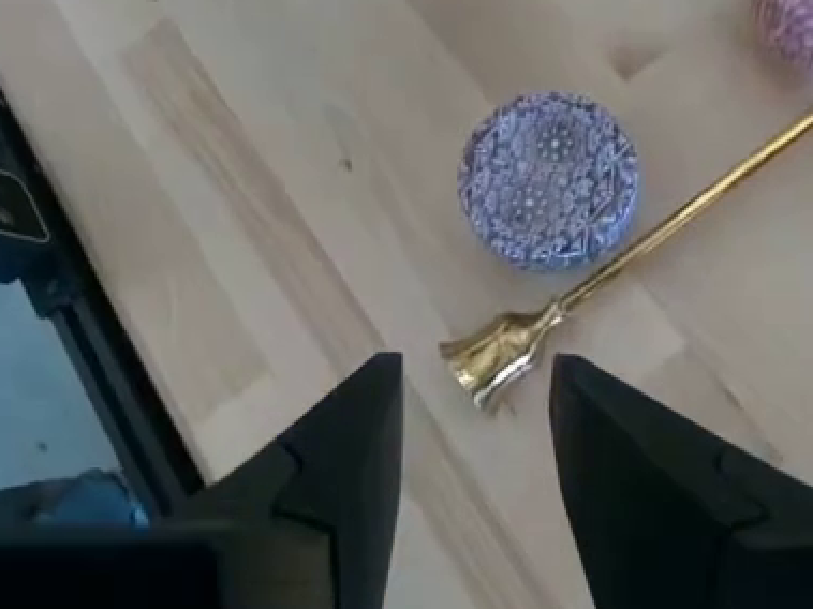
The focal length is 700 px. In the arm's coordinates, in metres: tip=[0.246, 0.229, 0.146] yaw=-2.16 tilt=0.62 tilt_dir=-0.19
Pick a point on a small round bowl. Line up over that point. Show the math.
Small round bowl: pixel (548, 161)
Going straight down, the gripper lands at: (563, 402)
Error right in the picture ≈ 0.000 m
Error up in the picture ≈ 0.082 m
Picture right, in the arm's axes = (cos(yaw), sin(yaw)) = (cos(-2.16), sin(-2.16)) = (-0.556, -0.831)
Picture up, in the arm's axes = (-sin(yaw), cos(yaw)) = (0.831, -0.556)
Move = error right × picture right + error up × picture up = 0.000 × (-0.556, -0.831) + 0.082 × (0.831, -0.556) = (0.068, -0.046) m
New position = tip + move = (0.246, 0.229) + (0.068, -0.046) = (0.314, 0.183) m
Distance to move = √(0.068² + (-0.046)²) = 0.082 m
Already lined up (within 0.02 m)? 0.082 ≥ 0.02, so no
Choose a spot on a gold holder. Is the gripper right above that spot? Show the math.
Gold holder: pixel (492, 357)
Going straight down, the gripper lands at: (563, 402)
Error right in the picture ≈ -0.022 m
Error up in the picture ≈ 0.015 m
Picture right, in the arm's axes = (cos(yaw), sin(yaw)) = (cos(-2.16), sin(-2.16)) = (-0.556, -0.831)
Picture up, in the arm's axes = (-sin(yaw), cos(yaw)) = (0.831, -0.556)
Move = error right × picture right + error up × picture up = -0.022 × (-0.556, -0.831) + 0.015 × (0.831, -0.556) = (0.025, 0.010) m
New position = tip + move = (0.246, 0.229) + (0.025, 0.010) = (0.271, 0.239) m
Distance to move = √(0.025² + 0.010²) = 0.027 m
Lined up (within 0.02 m)? 0.027 ≥ 0.02, so no
